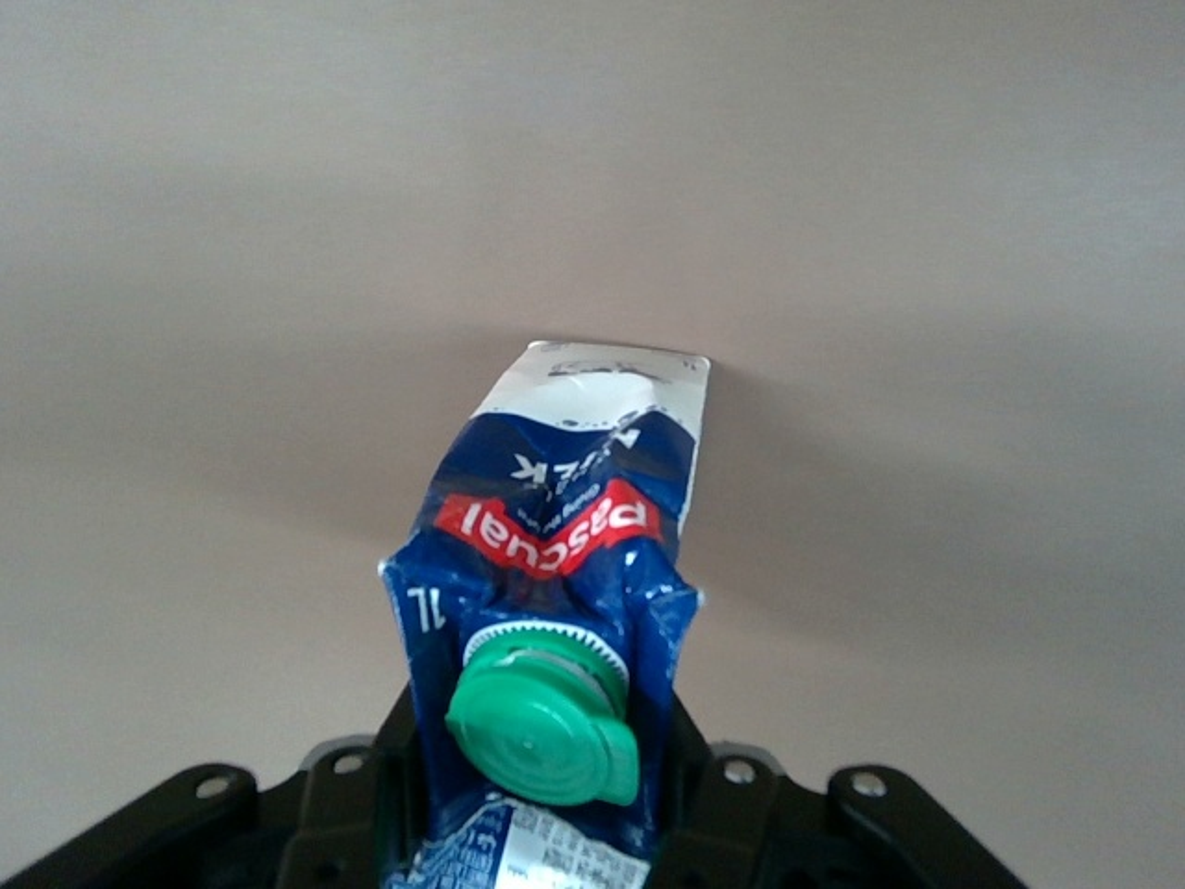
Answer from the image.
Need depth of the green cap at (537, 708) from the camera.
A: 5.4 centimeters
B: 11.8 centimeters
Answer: B
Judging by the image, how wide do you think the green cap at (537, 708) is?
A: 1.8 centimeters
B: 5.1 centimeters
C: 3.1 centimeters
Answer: C
